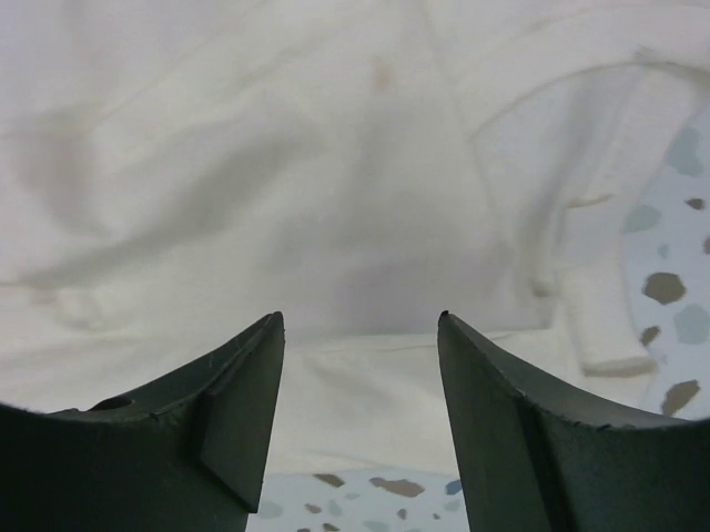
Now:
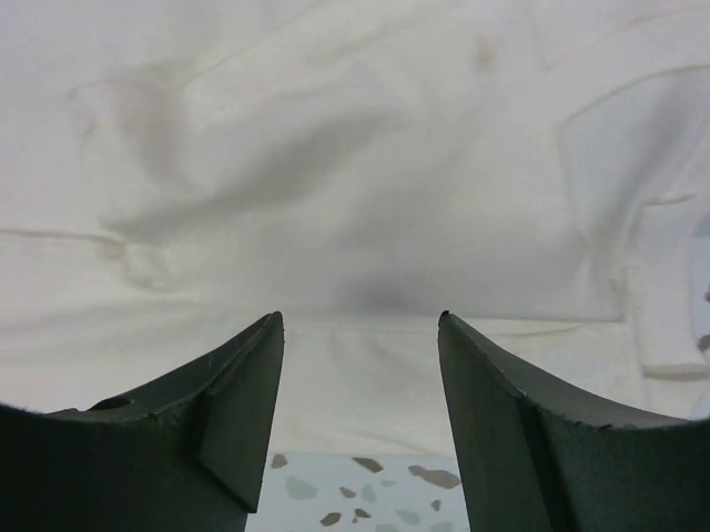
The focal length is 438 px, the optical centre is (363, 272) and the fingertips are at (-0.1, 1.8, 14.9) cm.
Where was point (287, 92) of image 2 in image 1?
[193, 128]
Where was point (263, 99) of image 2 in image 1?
[170, 136]
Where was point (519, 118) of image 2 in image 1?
[430, 132]
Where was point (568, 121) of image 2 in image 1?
[480, 130]
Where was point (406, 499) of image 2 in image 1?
[371, 510]
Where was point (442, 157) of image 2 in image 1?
[357, 179]
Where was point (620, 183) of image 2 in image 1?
[539, 188]
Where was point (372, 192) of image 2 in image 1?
[293, 217]
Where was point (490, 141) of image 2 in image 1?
[403, 159]
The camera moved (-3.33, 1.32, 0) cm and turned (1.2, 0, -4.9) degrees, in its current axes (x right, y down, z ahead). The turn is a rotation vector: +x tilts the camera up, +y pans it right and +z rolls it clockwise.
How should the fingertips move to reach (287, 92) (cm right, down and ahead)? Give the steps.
Same point in image 1: (193, 128)
Lens distortion: small
With the camera's turn undone = (193, 128) rotated by (-1.2, 0, 4.9) degrees = (207, 124)
Disparity in x = 207 − 287 = -80 px
Pixels from centre = 207 − 363 = -156 px
Depth = (focal length × move right − pixels from centre × move ahead) / disparity = (438 × (-3.33) − (-156) × 0) / (-80) = (-1458.54 − 0) / (-80) = -1458.54 / (-80) = 18.2 cm
Right of the camera = (x − centre x) × depth / focal length = (287 − 363) × 18.2 / 438 = -3.2 cm
Down from the camera = (y − centre y) × depth / focal length = (92 − 272) × 18.2 / 438 = -7.5 cm
Offset = (right, down, depth) − fingertips = (-3.2, -7.5, 18.2) − (-0.1, 1.8, 14.9) = (-3.1, -9.3, 3.3) cm
Would the fingertips close on that exact spot? no
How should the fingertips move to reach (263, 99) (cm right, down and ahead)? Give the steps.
Same point in image 1: (170, 136)
Lens distortion: small
With the camera's turn undone = (170, 136) rotated by (-1.2, 0, 4.9) degrees = (183, 130)
Disparity in x = 183 − 263 = -80 px
Pixels from centre = 183 − 363 = -180 px
Depth = (focal length × move right − pixels from centre × move ahead) / disparity = (438 × (-3.33) − (-180) × 0) / (-80) = (-1458.54 − 0) / (-80) = -1458.54 / (-80) = 18.2 cm
Right of the camera = (x − centre x) × depth / focal length = (263 − 363) × 18.2 / 438 = -4.2 cm
Down from the camera = (y − centre y) × depth / focal length = (99 − 272) × 18.2 / 438 = -7.2 cm
Offset = (right, down, depth) − fingertips = (-4.2, -7.2, 18.2) − (-0.1, 1.8, 14.9) = (-4.1, -9.0, 3.3) cm
Would the fingertips close on that exact spot? no
